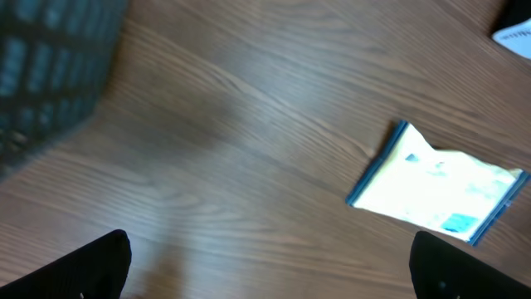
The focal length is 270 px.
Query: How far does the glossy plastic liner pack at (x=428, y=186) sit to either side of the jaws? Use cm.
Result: Roughly 24.1 cm to the right.
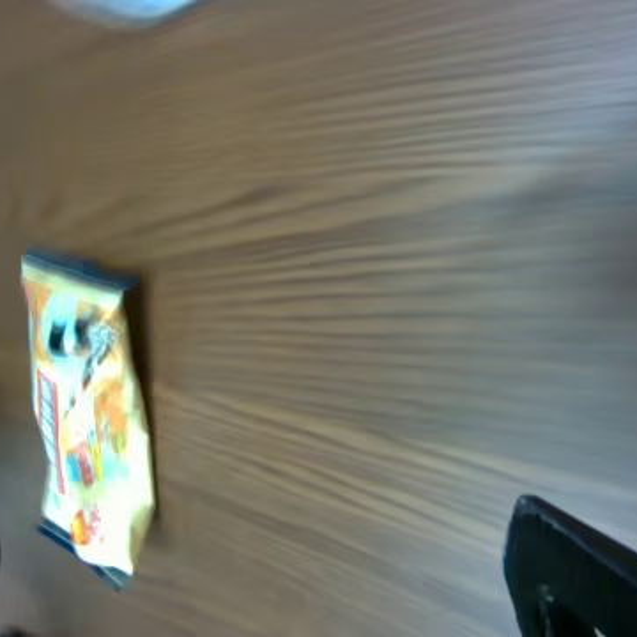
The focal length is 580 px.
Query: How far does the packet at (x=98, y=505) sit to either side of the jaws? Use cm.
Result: Roughly 10.6 cm to the left.
